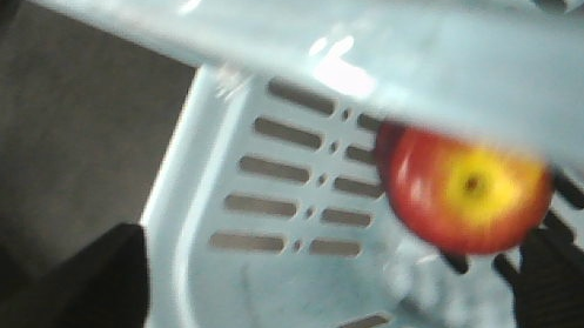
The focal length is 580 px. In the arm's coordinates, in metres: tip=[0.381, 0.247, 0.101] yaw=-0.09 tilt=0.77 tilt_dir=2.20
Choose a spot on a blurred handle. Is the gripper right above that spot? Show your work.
Blurred handle: at (350, 35)
Going straight down, the gripper lands at: (516, 254)
Gap right in the image: about 0.021 m (measured parallel to the ground, though from here the point appears left of the landing spot)
Gap up in the image: about 0.037 m
Image right, in the arm's axes = (cos(yaw), sin(yaw)) = (cos(-0.09), sin(-0.09)) = (0.996, -0.090)
Image up, in the arm's axes = (-sin(yaw), cos(yaw)) = (0.090, 0.996)
Move = gap right * image right + gap up * image up = 0.021 * (0.996, -0.090) + 0.037 * (0.090, 0.996) = (0.024, 0.035) m
Goal = tip + move = (0.381, 0.247) + (0.024, 0.035) = (0.405, 0.282) m
Length of the move = sqrt(0.024^2 + 0.035^2) = 0.042 m
Lined up (within 0.02 m)? 0.042 >= 0.02, so no
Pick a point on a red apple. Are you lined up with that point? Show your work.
Red apple: at (465, 192)
Going straight down, the gripper lands at: (516, 254)
Gap right in the image: about -0.014 m
Gap up in the image: about 0.024 m
Image right, in the arm's axes = (cos(yaw), sin(yaw)) = (cos(-0.09), sin(-0.09)) = (0.996, -0.090)
Image up, in the arm's axes = (-sin(yaw), cos(yaw)) = (0.090, 0.996)
Move = gap right * image right + gap up * image up = -0.014 * (0.996, -0.090) + 0.024 * (0.090, 0.996) = (-0.012, 0.025) m
Goal = tip + move = (0.381, 0.247) + (-0.012, 0.025) = (0.369, 0.272) m
Length of the move = sqrt((-0.012)^2 + 0.025^2) = 0.028 m
Lined up (within 0.02 m)? 0.028 >= 0.02, so no
